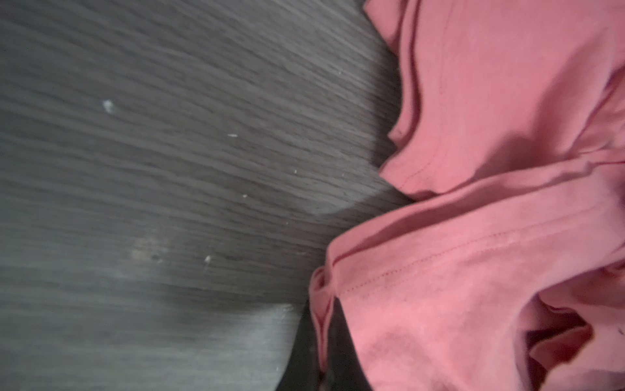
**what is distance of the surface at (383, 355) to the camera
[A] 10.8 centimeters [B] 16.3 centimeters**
A

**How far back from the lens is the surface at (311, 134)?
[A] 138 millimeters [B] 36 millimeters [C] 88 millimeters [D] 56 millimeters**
C

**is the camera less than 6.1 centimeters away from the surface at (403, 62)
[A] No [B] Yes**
A

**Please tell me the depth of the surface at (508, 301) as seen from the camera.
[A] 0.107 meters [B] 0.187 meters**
A

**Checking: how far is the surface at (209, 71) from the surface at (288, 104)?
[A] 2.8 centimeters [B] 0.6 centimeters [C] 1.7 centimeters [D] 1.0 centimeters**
A

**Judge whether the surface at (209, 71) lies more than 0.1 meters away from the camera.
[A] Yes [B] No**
B

